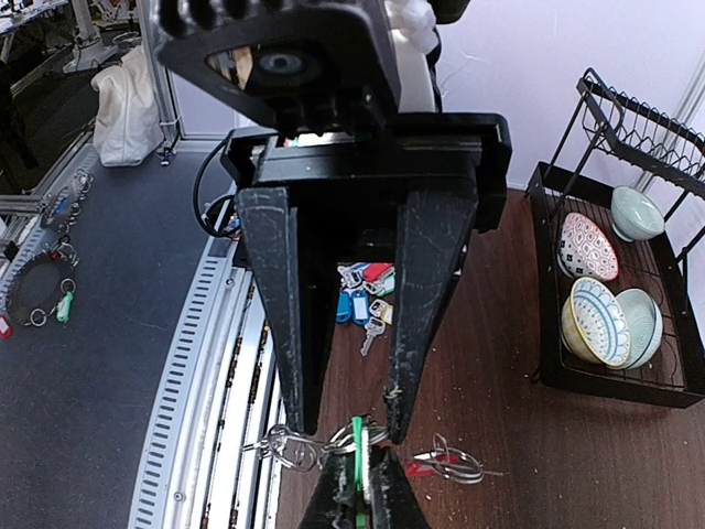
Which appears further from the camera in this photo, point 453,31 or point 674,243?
point 674,243

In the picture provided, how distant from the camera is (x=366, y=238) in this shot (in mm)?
150

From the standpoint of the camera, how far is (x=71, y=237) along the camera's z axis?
1.616 ft

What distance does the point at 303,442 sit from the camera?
1.180ft

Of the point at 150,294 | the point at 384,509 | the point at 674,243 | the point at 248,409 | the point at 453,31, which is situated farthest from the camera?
the point at 674,243

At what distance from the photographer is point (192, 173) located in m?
0.604

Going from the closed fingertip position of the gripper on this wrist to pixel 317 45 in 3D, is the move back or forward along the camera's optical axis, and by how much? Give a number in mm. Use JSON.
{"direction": "back", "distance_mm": 38}

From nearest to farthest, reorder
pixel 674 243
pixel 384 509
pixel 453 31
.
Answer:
pixel 384 509
pixel 453 31
pixel 674 243

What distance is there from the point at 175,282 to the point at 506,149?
46.6cm

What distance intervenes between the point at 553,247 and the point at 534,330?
0.385 feet

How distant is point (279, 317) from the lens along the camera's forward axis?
0.109 m

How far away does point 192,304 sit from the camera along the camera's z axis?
1.470ft

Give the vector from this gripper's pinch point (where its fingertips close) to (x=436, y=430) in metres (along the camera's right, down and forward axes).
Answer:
(0.086, 0.133, 0.286)

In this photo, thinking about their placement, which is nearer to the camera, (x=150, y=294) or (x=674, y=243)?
(x=150, y=294)

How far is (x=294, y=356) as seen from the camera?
0.353 ft

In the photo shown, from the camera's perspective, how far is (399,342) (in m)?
0.102

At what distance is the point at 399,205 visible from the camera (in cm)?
11.6

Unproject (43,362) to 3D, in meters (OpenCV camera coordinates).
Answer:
(-0.417, 0.135, 0.363)

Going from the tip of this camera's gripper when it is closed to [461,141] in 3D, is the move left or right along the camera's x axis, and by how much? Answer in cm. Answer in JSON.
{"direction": "right", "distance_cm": 3.1}

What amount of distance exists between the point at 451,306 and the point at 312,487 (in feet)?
0.931

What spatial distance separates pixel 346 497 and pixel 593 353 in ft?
1.339

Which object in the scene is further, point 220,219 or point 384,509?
point 220,219

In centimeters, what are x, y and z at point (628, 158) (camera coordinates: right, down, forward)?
(31.3, -11.8, 34.2)

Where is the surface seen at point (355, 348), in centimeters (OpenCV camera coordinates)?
(-0.2, 10.4, 43.5)

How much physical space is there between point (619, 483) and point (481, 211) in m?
0.449

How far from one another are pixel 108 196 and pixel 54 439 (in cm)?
41.6

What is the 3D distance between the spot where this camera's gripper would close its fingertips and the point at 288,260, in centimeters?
6.1
